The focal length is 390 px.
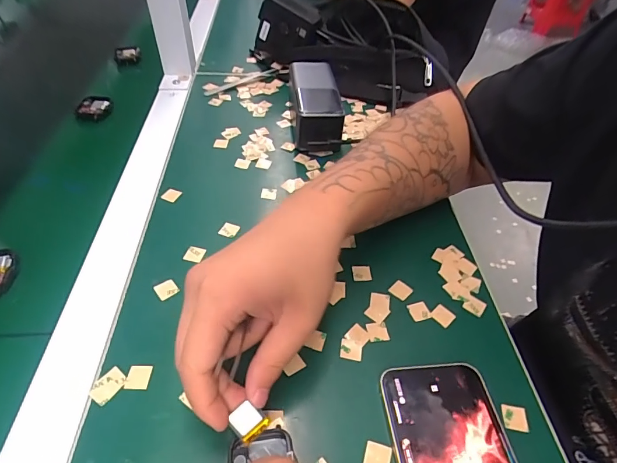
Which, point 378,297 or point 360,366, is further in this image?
point 378,297

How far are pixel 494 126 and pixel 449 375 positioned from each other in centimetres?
20.7

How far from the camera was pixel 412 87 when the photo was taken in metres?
0.59

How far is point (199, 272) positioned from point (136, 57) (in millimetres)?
536

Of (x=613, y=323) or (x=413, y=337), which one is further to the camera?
(x=413, y=337)

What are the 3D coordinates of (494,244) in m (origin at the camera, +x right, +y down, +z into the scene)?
(0.696, 0.047, 1.454)

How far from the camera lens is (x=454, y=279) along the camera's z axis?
1.104ft

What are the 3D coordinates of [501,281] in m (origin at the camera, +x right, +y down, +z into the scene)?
(0.652, 0.168, 1.312)

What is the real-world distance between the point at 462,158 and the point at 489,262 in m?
1.19

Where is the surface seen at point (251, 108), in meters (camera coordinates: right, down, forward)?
(-0.074, -0.161, 0.509)

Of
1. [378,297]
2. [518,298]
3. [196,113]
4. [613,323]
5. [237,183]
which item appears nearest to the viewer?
[613,323]

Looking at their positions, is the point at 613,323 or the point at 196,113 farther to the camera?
the point at 196,113

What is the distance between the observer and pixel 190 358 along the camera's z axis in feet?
0.65

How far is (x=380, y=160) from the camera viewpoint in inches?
11.92

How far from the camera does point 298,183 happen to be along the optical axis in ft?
1.34

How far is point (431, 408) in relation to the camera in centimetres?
25.1

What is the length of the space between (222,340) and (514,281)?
1.31m

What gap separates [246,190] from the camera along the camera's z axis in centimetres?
41.2

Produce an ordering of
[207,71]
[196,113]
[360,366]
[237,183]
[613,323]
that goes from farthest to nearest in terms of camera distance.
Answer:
[207,71], [196,113], [237,183], [360,366], [613,323]

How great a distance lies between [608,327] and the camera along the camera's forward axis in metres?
0.22

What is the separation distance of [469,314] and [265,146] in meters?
0.28

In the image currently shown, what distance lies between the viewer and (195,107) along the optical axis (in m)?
0.50

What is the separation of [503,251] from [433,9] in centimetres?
94.9
